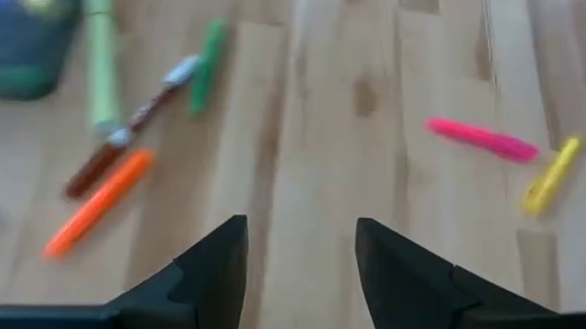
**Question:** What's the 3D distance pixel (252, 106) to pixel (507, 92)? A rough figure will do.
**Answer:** 22 cm

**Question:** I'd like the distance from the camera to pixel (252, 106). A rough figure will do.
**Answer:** 28 cm

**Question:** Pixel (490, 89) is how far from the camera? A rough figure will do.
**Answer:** 32 cm

